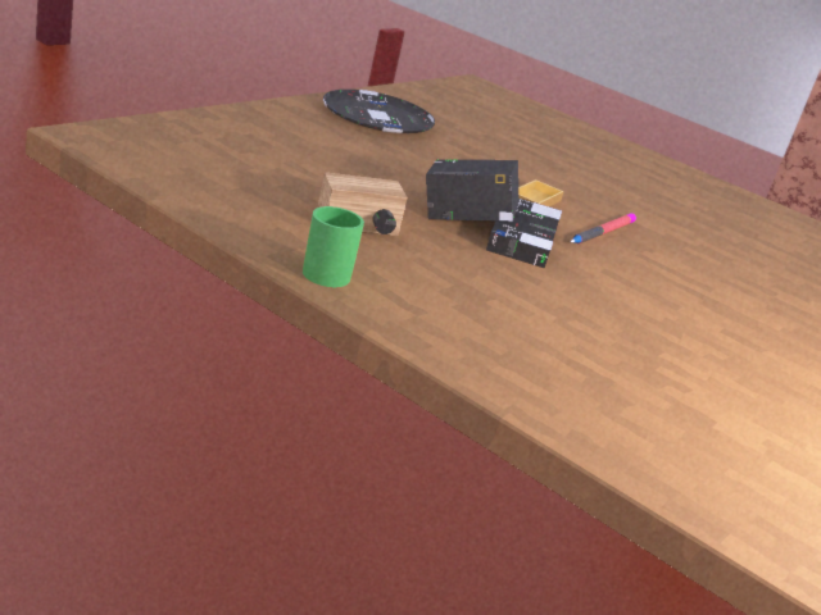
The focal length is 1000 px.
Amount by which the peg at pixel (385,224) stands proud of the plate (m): 0.013
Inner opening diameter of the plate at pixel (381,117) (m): 0.140
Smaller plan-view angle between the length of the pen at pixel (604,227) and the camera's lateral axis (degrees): 51
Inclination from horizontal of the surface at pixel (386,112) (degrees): 0
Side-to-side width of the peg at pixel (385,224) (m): 0.020
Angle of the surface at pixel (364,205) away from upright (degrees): 0
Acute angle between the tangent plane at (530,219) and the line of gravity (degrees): 90
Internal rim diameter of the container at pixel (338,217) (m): 0.037
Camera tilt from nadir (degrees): 63
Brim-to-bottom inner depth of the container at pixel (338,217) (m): 0.048
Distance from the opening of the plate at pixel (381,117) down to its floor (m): 0.008
